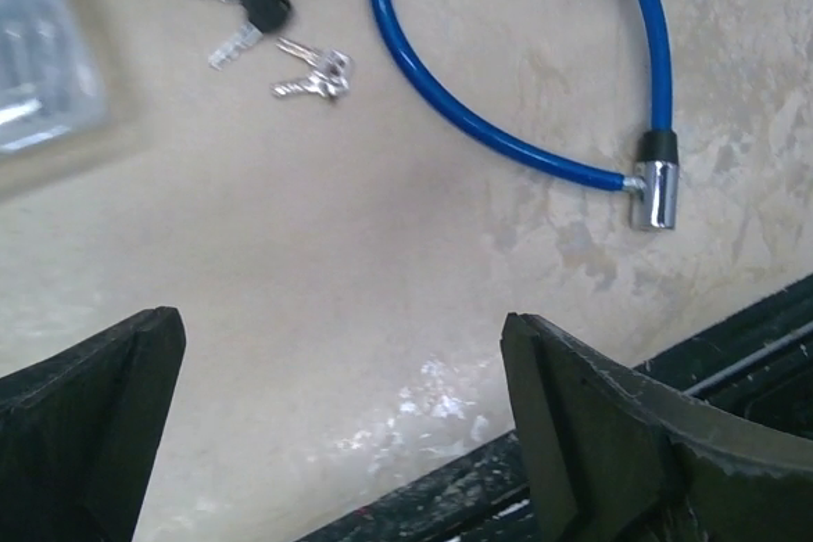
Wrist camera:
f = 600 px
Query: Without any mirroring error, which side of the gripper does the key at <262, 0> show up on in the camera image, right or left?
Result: left
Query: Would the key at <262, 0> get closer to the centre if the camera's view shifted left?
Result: yes
